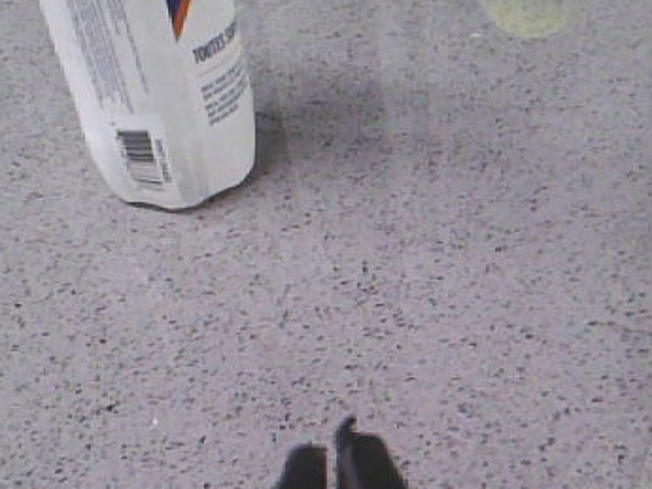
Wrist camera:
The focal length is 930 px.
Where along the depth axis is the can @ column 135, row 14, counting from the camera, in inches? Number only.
13.2
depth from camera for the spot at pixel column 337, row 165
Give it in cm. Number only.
41.3
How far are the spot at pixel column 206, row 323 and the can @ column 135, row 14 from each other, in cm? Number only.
11.5
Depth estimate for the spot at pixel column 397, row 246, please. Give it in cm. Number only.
36.5
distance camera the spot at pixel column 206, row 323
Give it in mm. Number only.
343
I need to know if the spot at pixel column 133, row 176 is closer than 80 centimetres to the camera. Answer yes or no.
Yes
